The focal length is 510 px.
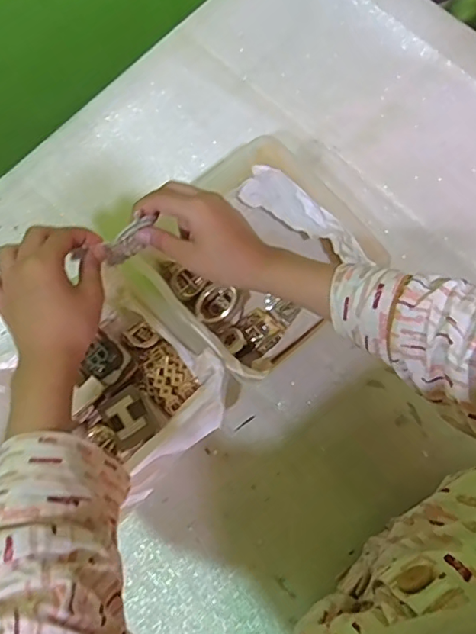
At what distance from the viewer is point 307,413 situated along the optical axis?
533 mm

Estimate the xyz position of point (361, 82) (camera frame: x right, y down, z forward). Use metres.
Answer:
(0.150, -0.286, 0.610)

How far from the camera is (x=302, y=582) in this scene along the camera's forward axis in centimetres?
49.8

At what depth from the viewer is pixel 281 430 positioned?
0.53 metres

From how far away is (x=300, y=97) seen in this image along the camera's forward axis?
61.7cm

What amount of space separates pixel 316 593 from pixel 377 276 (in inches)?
12.40

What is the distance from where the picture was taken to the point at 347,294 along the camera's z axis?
381 millimetres

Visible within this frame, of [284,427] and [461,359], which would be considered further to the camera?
[284,427]

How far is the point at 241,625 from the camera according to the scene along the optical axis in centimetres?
49.5

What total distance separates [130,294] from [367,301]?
0.26 metres

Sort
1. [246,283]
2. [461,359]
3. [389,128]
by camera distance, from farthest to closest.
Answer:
[389,128] > [246,283] > [461,359]

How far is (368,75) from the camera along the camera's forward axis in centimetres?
60.9

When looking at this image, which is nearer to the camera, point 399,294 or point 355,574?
point 399,294

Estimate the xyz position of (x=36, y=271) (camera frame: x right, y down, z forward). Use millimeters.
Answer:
(-144, -32, 372)

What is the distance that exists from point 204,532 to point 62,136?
0.47 metres

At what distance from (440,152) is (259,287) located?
323 millimetres

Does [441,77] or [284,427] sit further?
[441,77]

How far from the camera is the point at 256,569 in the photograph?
0.50 metres

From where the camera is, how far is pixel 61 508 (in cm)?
31.0

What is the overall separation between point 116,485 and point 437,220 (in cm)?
44.3

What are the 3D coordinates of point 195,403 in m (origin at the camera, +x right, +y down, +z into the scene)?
(-0.038, 0.078, 0.472)

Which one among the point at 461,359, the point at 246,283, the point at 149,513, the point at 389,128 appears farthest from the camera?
the point at 389,128

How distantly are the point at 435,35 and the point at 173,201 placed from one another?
440mm
